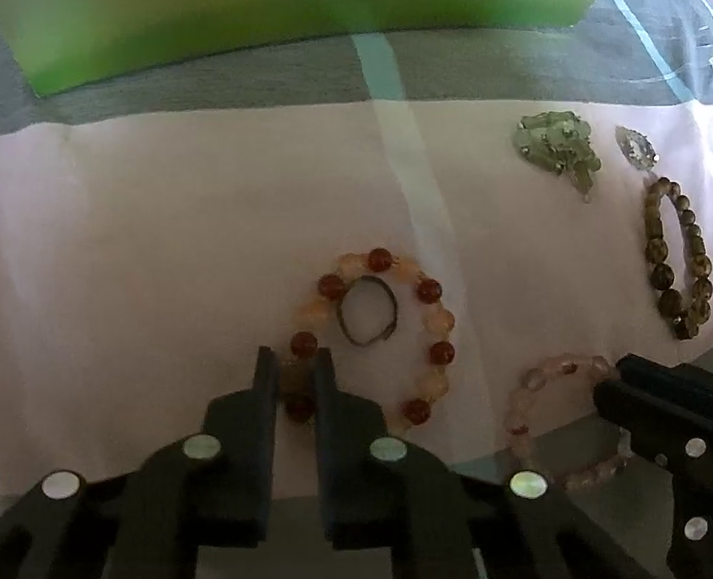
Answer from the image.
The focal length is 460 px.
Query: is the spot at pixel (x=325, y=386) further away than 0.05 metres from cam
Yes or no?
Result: Yes.
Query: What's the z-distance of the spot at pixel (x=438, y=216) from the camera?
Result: 0.156 metres.
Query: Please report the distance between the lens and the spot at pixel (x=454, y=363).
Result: 0.143 metres.
